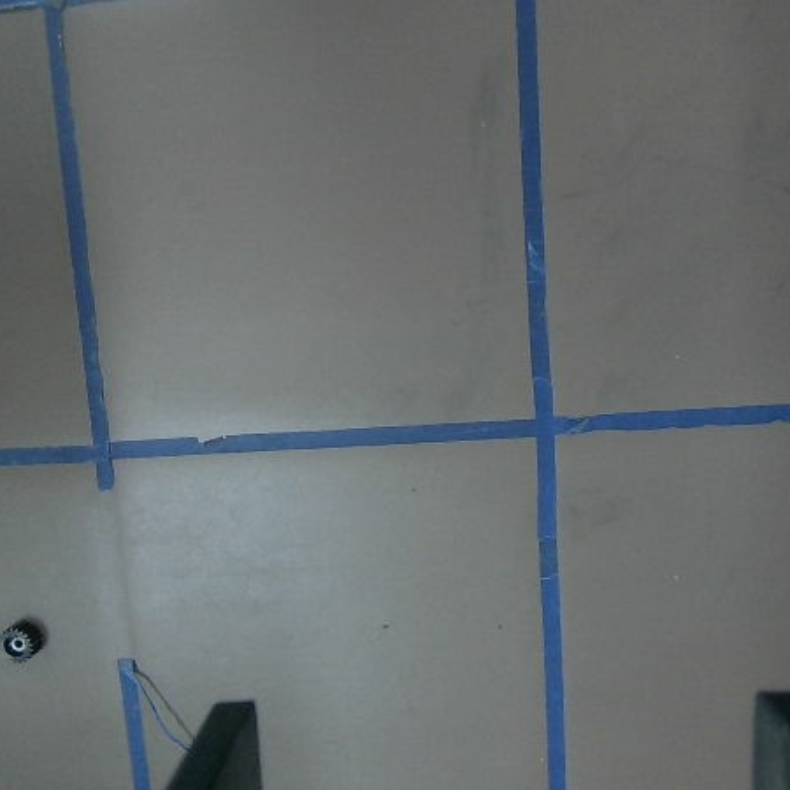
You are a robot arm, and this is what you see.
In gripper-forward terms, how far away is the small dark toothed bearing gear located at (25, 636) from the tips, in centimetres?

About 30.2 cm.

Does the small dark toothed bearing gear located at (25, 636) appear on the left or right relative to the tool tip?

Left.

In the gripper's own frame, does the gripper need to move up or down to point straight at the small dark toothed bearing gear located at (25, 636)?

Down.

